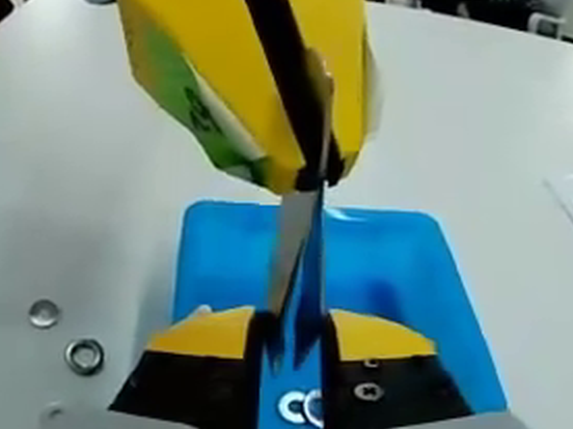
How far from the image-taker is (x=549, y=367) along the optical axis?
0.209 meters

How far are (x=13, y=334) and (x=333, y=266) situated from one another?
0.165m

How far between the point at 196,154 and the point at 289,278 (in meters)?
0.224

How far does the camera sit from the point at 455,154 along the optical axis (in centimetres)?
35.0

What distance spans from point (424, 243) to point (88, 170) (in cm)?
21.0

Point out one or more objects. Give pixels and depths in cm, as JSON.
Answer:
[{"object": "container", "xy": [407, 270], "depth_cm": 22.0}]

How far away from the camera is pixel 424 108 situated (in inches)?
15.79

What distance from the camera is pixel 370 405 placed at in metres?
0.077

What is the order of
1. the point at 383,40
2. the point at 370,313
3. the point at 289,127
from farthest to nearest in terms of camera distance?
the point at 383,40
the point at 370,313
the point at 289,127

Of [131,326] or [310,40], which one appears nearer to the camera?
[310,40]

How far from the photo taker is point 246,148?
65 millimetres

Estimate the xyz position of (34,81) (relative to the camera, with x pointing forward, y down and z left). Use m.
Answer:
(0.330, -0.106, 0.225)

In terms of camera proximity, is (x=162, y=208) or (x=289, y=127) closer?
(x=289, y=127)

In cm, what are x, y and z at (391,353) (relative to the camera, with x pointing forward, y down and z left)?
(9.2, 3.1, -2.2)

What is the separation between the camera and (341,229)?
0.210m

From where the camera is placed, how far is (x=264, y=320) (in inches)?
4.23

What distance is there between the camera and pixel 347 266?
0.743 feet

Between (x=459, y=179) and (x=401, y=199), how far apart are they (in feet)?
0.212
